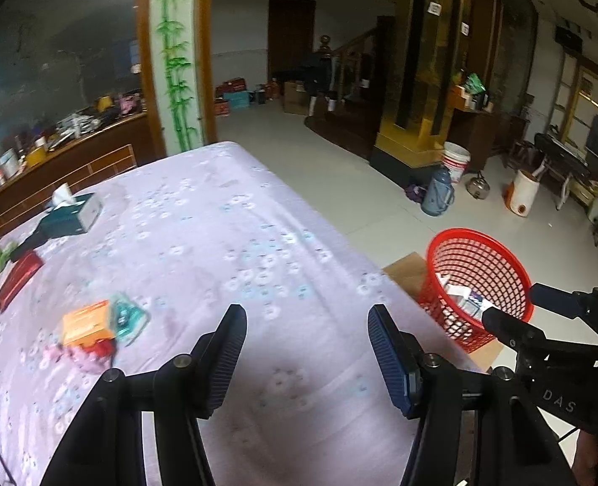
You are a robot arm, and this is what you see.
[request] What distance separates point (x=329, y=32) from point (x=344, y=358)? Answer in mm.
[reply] 5472 mm
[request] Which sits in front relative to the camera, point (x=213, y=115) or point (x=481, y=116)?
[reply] point (x=213, y=115)
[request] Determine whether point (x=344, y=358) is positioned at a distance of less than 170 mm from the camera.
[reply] no
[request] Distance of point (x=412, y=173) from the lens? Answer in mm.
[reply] 1891 mm
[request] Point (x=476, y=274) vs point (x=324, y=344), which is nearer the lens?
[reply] point (x=324, y=344)
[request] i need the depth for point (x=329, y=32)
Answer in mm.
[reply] 3746 mm
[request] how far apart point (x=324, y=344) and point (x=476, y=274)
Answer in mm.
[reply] 342 mm
